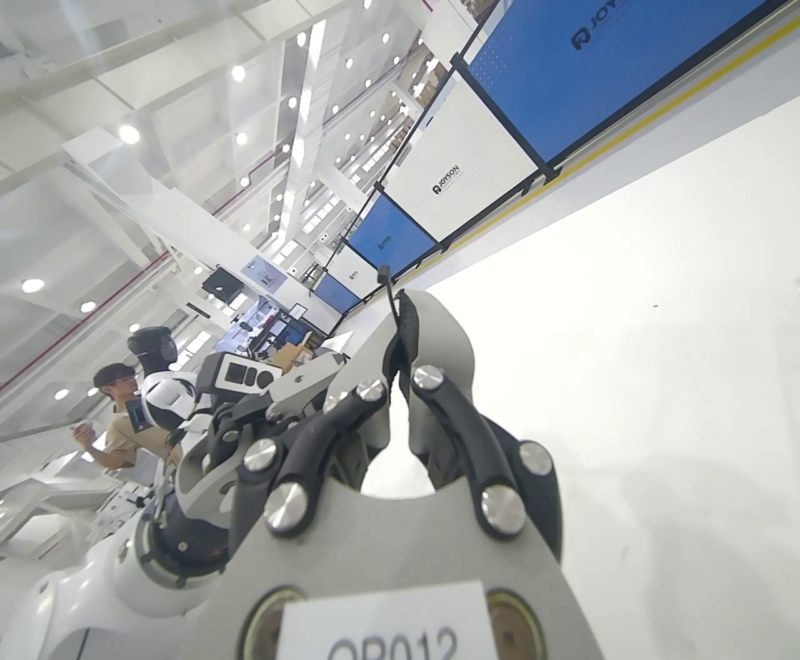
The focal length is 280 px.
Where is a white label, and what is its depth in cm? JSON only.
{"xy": [442, 622], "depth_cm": 4.4}
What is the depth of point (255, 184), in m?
5.21
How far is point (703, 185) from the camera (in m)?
0.27
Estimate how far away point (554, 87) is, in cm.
165.4
